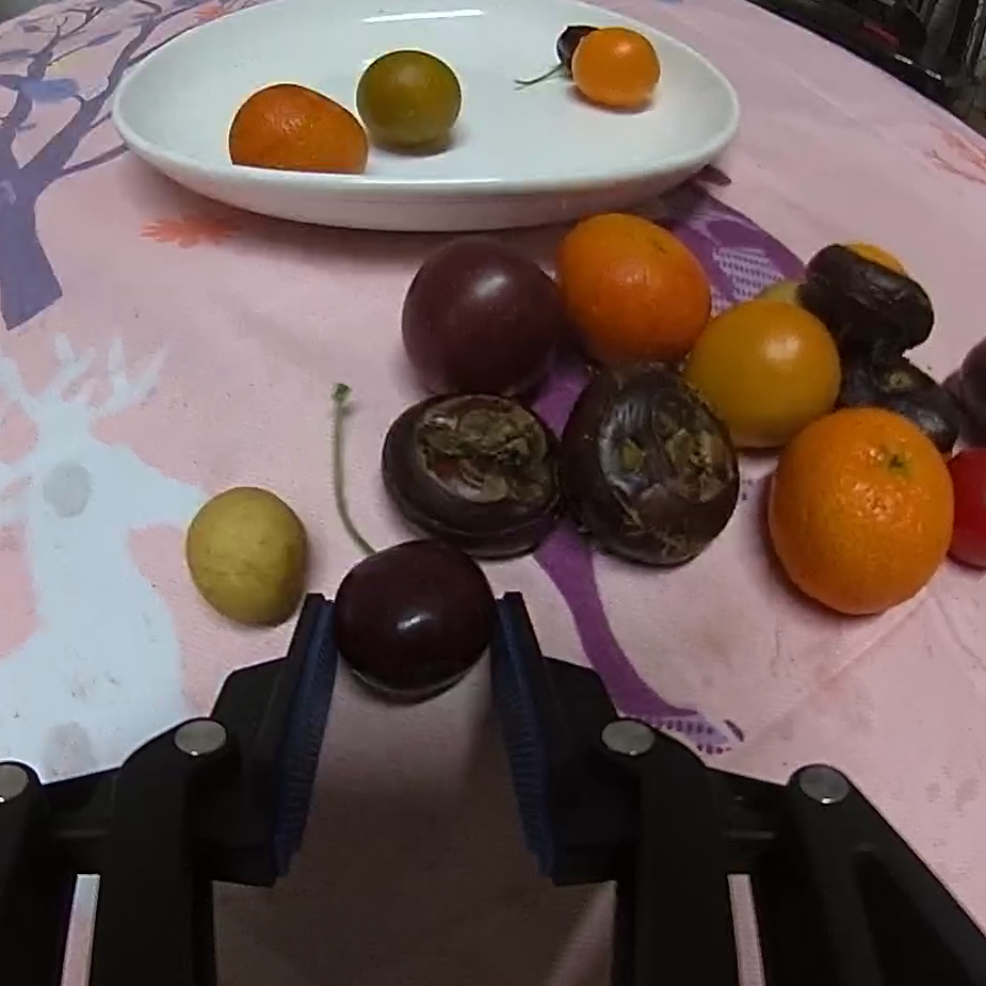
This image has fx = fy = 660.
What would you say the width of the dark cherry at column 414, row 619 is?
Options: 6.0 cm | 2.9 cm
2.9 cm
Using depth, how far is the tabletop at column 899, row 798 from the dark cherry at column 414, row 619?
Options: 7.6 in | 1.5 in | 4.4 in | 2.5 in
4.4 in
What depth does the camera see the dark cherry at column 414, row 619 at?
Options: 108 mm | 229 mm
108 mm
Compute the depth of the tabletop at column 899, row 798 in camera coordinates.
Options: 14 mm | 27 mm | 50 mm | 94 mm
94 mm
